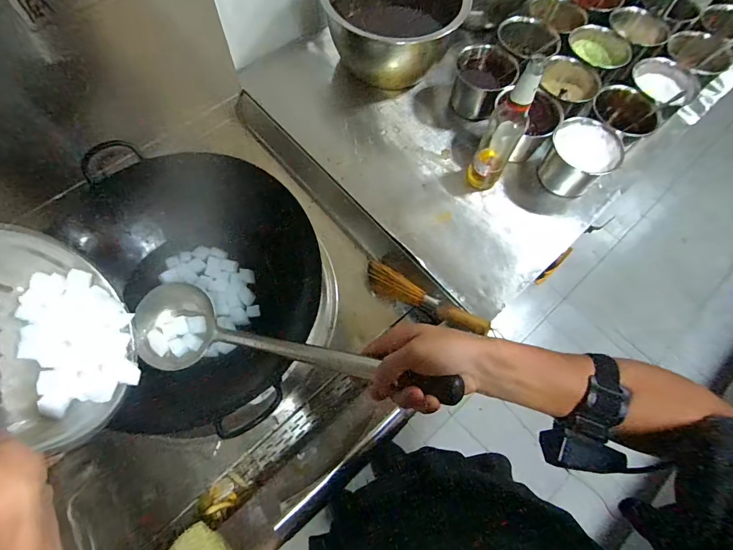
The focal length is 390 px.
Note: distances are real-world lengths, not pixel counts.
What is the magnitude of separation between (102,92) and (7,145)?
151 millimetres

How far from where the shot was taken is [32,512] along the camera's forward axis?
11.94 inches

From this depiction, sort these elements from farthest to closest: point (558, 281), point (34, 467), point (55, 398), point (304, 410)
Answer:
1. point (558, 281)
2. point (304, 410)
3. point (55, 398)
4. point (34, 467)

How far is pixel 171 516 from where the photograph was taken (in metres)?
0.595

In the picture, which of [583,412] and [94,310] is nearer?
[583,412]

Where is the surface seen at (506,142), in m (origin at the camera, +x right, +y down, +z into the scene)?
(0.243, -0.228, 0.667)

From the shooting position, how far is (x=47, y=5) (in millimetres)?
510

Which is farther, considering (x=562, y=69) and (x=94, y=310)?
(x=562, y=69)

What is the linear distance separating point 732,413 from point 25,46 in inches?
35.31

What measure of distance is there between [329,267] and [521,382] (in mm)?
451

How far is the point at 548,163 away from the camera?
75.3 centimetres

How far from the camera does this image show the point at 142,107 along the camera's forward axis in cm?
66.6

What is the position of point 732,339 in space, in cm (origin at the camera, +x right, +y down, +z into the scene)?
(131.1, 22.9, 138.2)

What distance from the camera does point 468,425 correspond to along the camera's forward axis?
124.8 centimetres

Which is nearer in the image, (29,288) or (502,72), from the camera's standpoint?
(29,288)

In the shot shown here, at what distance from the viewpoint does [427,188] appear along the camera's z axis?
76.6cm

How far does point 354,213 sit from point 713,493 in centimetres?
60.8

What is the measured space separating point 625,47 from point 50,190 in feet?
3.527

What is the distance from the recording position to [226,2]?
0.827 meters

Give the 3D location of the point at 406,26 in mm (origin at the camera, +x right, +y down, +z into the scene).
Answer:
(87, -534, 831)

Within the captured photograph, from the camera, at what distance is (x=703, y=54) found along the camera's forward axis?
2.376 ft

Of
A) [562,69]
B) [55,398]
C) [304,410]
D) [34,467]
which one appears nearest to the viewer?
[34,467]

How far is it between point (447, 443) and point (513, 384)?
1.032 m
